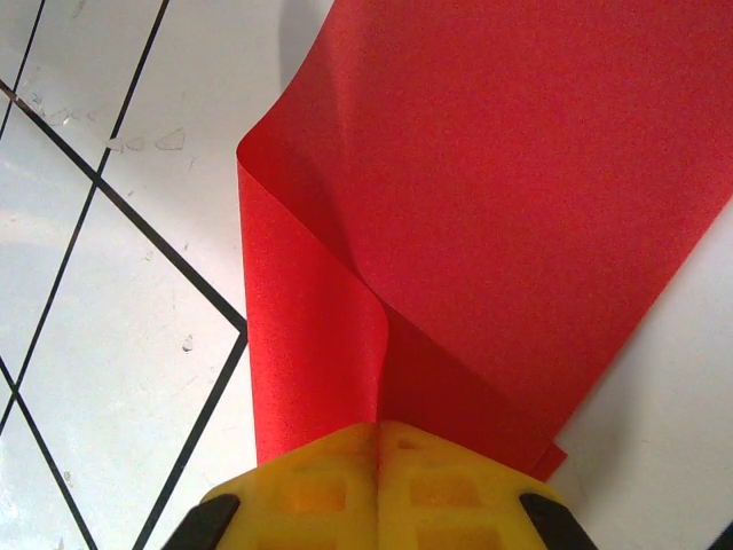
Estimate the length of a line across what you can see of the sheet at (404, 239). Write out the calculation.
Physical size ≈ 9.9 cm
Edge pixels: (243, 239), (699, 239)
Size in pixels = 699 - 243 = 456 px
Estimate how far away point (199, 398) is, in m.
0.13
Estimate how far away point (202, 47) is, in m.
0.14
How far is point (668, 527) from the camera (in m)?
0.07
